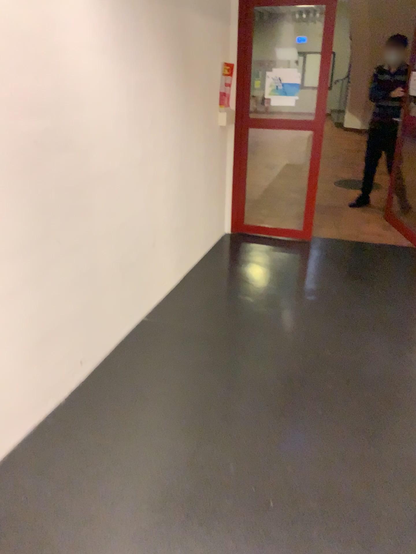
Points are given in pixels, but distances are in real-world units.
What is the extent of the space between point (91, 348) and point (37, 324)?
520 mm

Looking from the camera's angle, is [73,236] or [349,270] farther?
[349,270]

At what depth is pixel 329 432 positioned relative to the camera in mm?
2090

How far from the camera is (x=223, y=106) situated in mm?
4086

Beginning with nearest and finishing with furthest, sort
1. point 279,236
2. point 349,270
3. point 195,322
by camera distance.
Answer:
point 195,322 < point 349,270 < point 279,236

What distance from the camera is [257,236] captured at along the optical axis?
14.8 feet

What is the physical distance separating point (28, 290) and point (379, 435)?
1.66 meters

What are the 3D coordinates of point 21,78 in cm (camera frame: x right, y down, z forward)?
(-68, -71, 169)

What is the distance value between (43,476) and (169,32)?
2.59 m

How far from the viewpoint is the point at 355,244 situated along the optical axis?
4.36 metres

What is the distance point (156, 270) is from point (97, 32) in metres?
1.51

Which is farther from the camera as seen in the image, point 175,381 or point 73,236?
point 175,381

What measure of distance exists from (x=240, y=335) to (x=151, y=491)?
1270mm

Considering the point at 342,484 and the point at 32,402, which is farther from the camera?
the point at 32,402

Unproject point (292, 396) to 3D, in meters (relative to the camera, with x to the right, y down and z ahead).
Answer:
(0.43, 0.63, 2.33)

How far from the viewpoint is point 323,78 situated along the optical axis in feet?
12.8

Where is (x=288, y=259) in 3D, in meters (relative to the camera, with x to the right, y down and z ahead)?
(0.70, -0.10, 4.02)

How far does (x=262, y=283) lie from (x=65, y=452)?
205 cm

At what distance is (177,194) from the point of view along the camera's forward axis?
3332 millimetres

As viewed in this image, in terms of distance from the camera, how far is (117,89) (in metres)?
2.35

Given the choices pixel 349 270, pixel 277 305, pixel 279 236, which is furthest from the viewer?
pixel 279 236

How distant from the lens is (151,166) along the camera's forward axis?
112 inches

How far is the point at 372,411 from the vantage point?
224cm
